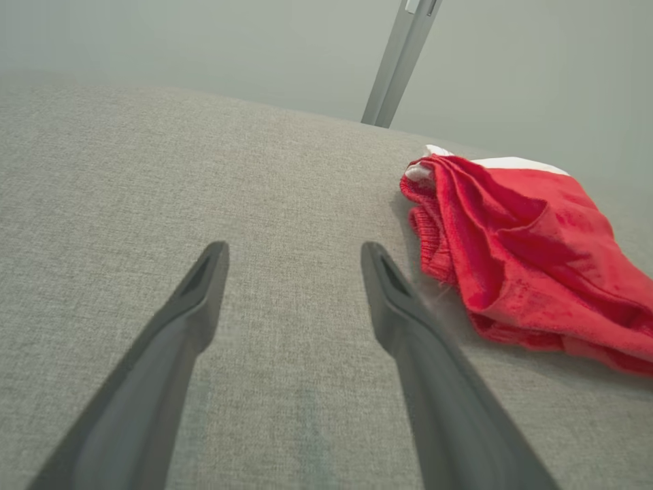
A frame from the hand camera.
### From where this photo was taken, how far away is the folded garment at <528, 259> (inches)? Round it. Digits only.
7

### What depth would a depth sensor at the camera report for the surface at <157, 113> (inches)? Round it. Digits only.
11

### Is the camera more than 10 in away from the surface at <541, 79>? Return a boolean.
true

